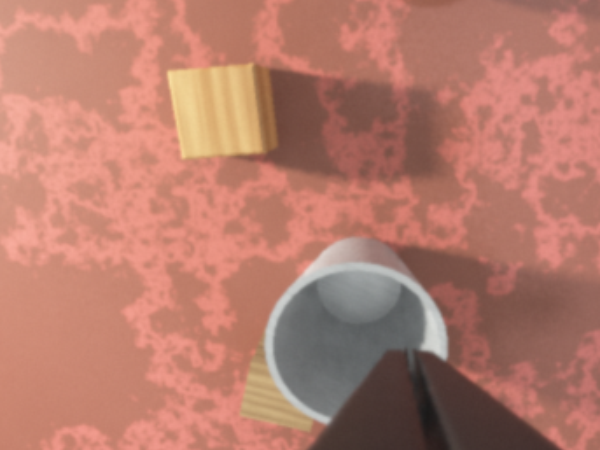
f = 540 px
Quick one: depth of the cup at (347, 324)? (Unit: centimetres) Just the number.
28.8

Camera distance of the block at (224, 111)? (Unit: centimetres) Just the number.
24.0

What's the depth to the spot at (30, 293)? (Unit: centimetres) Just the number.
31.3

